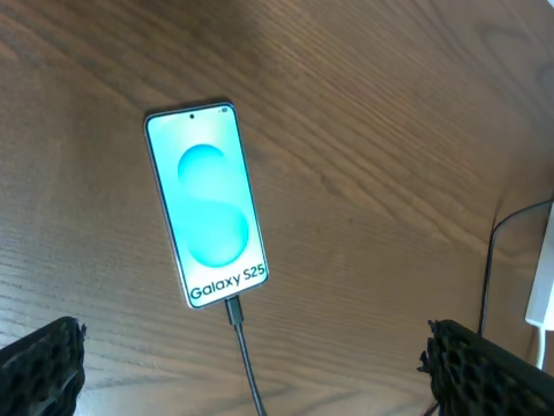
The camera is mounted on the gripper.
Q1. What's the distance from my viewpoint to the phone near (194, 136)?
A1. approx. 27.4 centimetres

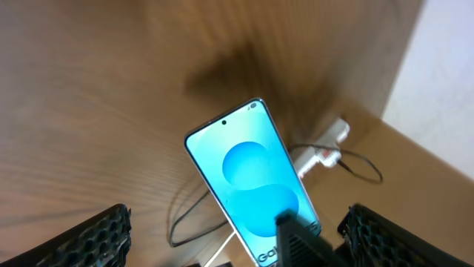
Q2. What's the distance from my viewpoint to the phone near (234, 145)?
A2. approx. 18.4 centimetres

